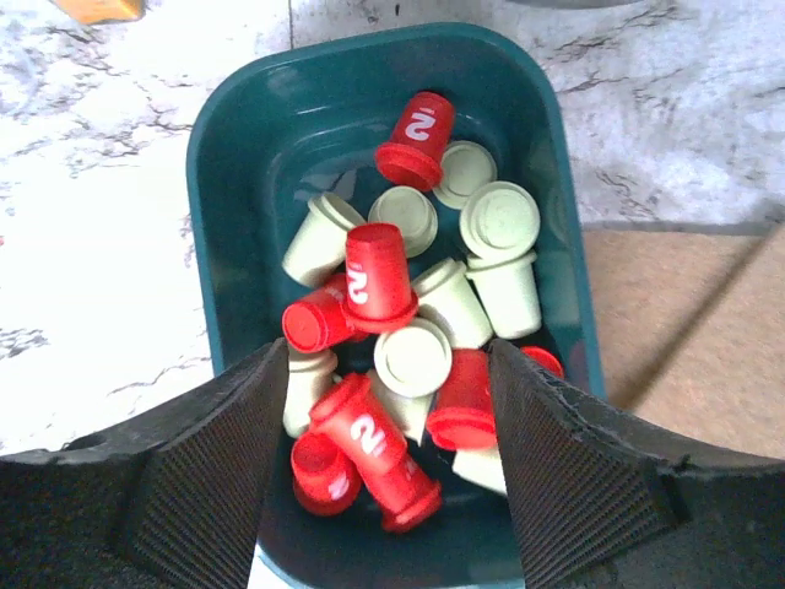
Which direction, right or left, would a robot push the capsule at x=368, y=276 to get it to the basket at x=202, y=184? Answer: left
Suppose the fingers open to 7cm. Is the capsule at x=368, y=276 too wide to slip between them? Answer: no
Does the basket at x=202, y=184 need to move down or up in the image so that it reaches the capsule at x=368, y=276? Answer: down
